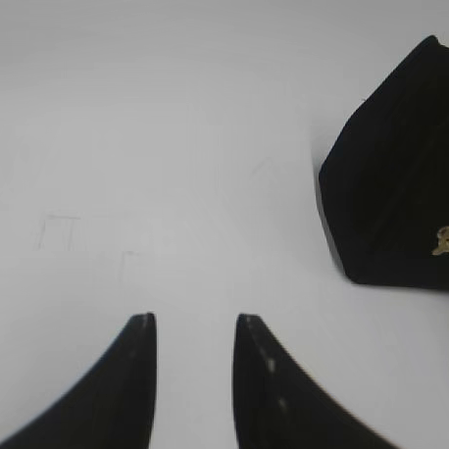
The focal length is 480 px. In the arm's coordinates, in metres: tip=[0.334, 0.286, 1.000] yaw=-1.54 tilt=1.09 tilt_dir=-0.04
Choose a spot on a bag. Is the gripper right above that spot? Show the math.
Bag: pixel (407, 196)
Going straight down, the gripper lands: below the picture
Gap right in the picture ≈ 0.153 m
Gap up in the picture ≈ 0.168 m
Picture right, in the arm's axes = (cos(yaw), sin(yaw)) = (cos(-1.54), sin(-1.54)) = (0.031, -1.000)
Picture up, in the arm's axes = (-sin(yaw), cos(yaw)) = (1.000, 0.031)
Move = gap right · picture right + gap up · picture up = 0.153 · (0.031, -1.000) + 0.168 · (1.000, 0.031) = (0.173, -0.148) m
Goal = tip + move = (0.334, 0.286) + (0.173, -0.148) = (0.507, 0.138) m
Distance to move = √(0.173² + (-0.148)²) = 0.228 m
Lined up (within 0.02 m)? 0.228 ≥ 0.02, so no
